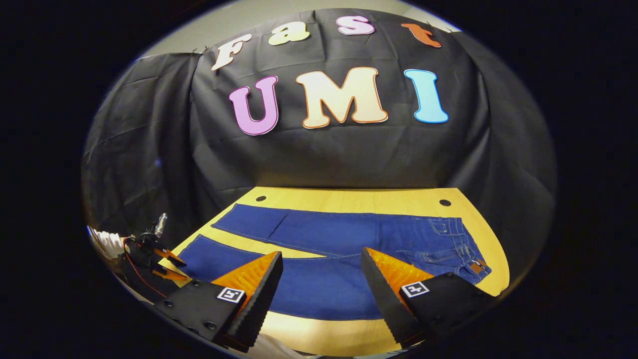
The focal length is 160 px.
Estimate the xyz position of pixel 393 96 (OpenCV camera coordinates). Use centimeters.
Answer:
(33.4, -44.4, 56.8)

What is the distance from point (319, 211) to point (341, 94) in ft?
1.947

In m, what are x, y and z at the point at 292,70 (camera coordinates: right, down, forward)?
(-0.135, -0.652, 0.609)

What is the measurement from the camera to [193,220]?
990 mm

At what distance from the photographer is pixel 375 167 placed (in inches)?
27.97

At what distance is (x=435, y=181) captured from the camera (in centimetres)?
66.6

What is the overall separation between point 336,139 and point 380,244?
53.7 cm

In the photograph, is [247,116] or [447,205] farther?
[247,116]

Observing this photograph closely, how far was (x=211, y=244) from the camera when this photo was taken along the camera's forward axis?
442 millimetres

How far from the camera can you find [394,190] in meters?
0.730

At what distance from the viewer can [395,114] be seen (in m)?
0.597

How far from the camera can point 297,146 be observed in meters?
0.777

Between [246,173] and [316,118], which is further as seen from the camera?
[246,173]

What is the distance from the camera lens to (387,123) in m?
0.622

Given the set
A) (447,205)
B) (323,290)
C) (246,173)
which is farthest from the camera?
(246,173)

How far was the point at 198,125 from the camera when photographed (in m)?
0.829

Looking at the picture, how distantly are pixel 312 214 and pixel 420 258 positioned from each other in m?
0.422

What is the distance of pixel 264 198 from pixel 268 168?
199 millimetres

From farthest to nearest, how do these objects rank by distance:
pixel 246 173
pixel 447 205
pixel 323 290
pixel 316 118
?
pixel 246 173, pixel 316 118, pixel 447 205, pixel 323 290

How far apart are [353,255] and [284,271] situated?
18.3cm

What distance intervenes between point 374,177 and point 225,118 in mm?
930

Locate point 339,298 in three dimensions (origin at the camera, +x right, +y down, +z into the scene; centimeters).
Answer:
(4.2, 26.8, 25.1)
